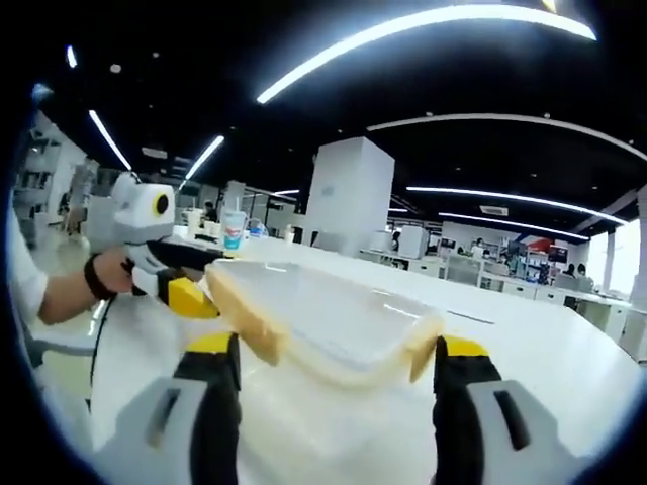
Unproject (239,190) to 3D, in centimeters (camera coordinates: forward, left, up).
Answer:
(531.5, 263.1, 153.4)

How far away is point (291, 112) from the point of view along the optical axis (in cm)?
298.1

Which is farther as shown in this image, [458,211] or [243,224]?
[458,211]

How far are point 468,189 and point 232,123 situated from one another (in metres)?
5.283

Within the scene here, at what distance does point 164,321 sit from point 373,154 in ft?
12.458

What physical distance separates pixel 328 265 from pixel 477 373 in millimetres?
812

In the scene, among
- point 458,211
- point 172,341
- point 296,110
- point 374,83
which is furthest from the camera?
point 458,211

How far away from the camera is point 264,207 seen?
538.0 centimetres

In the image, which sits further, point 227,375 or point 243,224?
point 243,224

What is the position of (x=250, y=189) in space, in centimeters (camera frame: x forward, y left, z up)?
(550.0, 236.6, 158.9)

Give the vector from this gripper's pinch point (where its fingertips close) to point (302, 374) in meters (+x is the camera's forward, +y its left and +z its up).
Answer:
(0.039, 0.040, -0.061)

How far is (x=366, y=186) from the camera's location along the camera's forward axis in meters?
3.379

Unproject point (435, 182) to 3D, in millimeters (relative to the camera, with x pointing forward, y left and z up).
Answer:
(4497, -2382, 1511)

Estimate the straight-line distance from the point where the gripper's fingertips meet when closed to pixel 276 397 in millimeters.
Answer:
82

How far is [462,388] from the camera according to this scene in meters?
0.057

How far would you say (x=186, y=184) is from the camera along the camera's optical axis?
499.3cm

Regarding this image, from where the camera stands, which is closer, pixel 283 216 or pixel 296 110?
pixel 296 110

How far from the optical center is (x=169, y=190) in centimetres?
19.2

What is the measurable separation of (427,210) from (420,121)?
10.046 feet

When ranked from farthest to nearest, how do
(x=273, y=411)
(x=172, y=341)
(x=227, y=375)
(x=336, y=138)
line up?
1. (x=336, y=138)
2. (x=172, y=341)
3. (x=273, y=411)
4. (x=227, y=375)

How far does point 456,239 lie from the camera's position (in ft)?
17.279

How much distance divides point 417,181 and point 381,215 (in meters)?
1.820

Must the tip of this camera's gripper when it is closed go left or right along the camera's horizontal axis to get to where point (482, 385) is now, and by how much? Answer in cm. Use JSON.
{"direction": "right", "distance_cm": 4.5}

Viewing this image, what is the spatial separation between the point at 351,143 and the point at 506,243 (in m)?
4.764

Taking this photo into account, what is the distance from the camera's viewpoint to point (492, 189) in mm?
3855

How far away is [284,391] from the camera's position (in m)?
0.138

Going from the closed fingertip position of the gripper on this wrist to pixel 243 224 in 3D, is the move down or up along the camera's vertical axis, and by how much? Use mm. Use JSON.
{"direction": "up", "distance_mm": 148}
